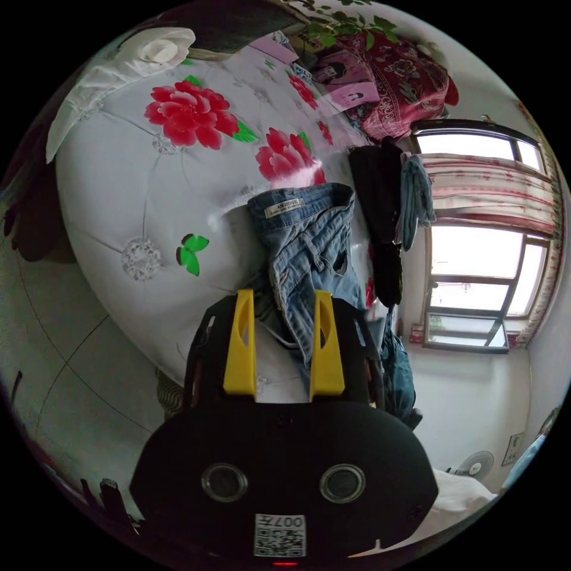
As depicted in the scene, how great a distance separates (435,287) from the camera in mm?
1819

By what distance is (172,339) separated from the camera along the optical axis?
0.127 m

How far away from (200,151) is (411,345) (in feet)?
9.942

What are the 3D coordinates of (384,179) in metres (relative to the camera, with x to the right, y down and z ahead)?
(0.342, -0.388, 0.455)

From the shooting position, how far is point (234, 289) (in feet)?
0.568

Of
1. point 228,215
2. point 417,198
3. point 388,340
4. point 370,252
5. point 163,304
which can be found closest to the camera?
point 163,304

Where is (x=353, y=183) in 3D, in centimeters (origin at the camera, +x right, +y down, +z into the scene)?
(23.3, -37.8, 49.7)

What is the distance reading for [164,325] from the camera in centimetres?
12.2

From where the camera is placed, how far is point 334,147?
38.7cm

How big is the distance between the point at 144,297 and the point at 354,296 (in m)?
0.395

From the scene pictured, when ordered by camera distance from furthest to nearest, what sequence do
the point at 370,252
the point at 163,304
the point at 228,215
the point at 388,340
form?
the point at 388,340, the point at 370,252, the point at 228,215, the point at 163,304

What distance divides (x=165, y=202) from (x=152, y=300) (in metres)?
0.087

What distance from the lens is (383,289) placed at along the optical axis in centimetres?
70.2

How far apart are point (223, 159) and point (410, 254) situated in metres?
2.149

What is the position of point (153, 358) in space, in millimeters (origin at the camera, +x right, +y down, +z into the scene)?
(-124, 63, 118)

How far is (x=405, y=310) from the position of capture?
2095 mm

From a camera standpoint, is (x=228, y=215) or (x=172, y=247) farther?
(x=228, y=215)

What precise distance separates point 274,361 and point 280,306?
92mm

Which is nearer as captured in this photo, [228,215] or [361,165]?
[228,215]

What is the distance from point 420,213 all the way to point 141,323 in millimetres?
761

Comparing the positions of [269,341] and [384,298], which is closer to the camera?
[269,341]

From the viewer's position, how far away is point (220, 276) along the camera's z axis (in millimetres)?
162

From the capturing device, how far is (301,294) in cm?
20.7
